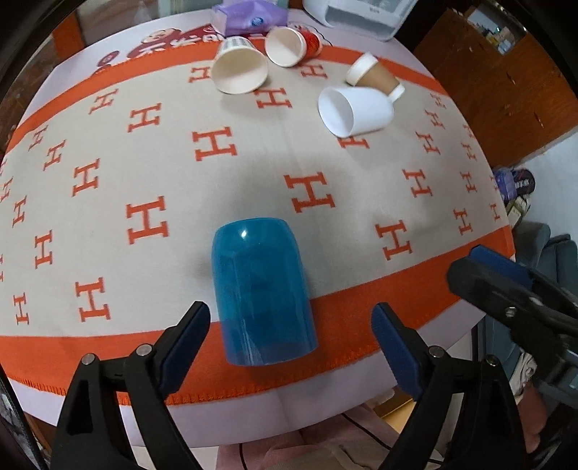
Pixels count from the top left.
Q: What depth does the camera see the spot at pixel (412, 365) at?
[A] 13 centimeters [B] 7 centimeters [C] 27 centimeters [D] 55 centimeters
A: B
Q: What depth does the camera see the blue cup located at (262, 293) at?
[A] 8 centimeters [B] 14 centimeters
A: B
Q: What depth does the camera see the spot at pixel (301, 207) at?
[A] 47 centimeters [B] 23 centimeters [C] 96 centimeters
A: B
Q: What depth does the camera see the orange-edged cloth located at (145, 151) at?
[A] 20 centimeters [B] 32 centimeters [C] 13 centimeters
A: A
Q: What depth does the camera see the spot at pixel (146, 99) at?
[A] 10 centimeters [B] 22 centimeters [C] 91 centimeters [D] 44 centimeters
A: B
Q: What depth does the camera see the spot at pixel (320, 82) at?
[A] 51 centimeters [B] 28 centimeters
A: B
